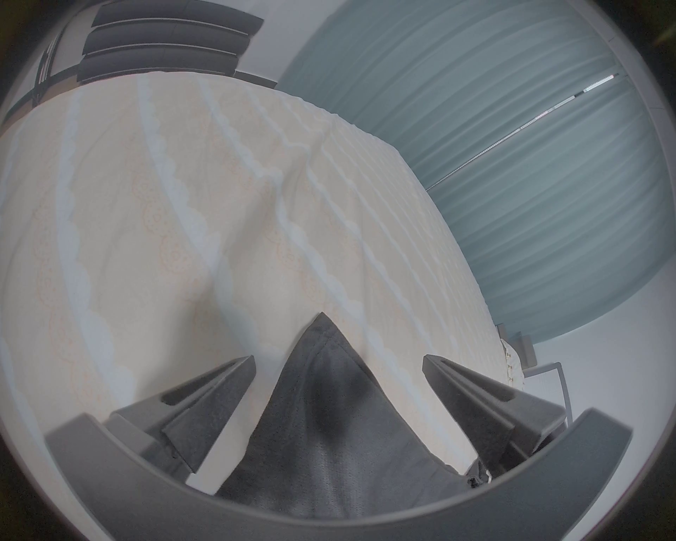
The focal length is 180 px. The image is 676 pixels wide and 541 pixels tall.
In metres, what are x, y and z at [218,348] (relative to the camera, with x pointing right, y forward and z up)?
(-0.059, 0.077, -0.039)

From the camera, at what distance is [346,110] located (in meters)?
1.15

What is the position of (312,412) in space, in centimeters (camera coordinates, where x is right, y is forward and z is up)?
(-1.4, 8.6, -7.9)

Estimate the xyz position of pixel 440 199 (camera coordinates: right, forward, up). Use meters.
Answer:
(0.703, 1.090, 0.485)

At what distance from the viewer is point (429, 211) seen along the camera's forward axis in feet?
1.99

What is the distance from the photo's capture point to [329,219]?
180 mm

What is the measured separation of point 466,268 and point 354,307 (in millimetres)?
836

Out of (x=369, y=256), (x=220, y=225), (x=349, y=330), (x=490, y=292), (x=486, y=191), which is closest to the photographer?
(x=220, y=225)

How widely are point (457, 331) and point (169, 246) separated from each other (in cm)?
43.6

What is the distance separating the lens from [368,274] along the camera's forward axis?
0.18 m

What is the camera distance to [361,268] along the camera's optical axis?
7.12 inches

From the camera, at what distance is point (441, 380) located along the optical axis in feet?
0.24

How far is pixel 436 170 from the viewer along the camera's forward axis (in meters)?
1.03

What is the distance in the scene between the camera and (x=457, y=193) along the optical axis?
101.8 centimetres

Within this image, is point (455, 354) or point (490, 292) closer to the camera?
point (455, 354)

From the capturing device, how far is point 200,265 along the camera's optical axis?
87 mm

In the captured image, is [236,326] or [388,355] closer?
[236,326]

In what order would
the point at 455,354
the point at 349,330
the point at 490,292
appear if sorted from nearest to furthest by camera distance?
the point at 349,330 < the point at 455,354 < the point at 490,292

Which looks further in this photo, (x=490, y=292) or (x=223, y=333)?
(x=490, y=292)

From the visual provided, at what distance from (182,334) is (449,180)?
1.39 meters

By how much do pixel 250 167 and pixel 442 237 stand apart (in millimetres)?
614

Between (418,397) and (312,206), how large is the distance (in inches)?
8.85

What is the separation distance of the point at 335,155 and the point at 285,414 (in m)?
0.32
